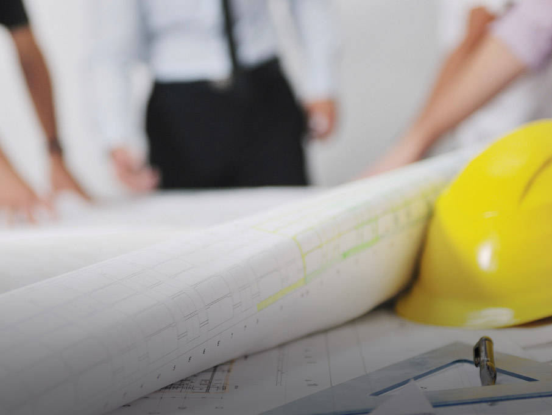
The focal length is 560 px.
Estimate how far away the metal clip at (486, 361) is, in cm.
56.4
